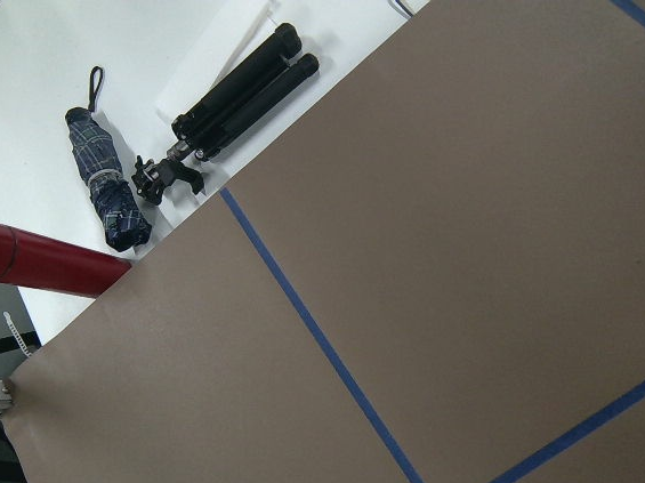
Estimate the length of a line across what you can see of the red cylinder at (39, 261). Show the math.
Physical size ≈ 6.0 cm
Opposite edges: (33, 287), (46, 237)
Size in the image = √((46 - 33)² + (287 - 237)²) = 52 px
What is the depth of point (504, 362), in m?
0.46
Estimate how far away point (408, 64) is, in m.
0.54
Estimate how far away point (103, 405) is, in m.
0.62
